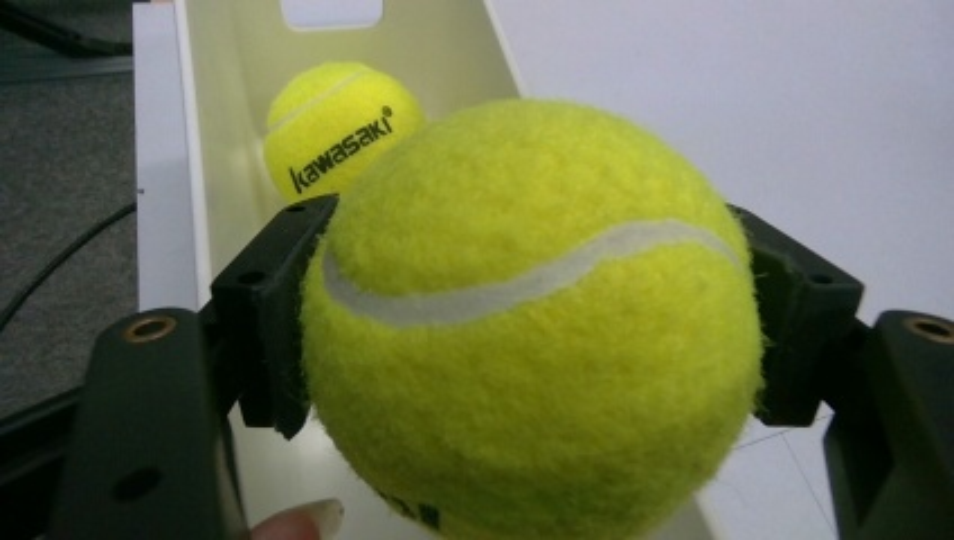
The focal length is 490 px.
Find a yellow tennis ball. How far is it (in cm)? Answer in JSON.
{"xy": [338, 124], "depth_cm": 17.5}
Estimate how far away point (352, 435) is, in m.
0.066
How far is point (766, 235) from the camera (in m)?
0.089
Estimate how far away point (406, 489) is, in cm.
6.5
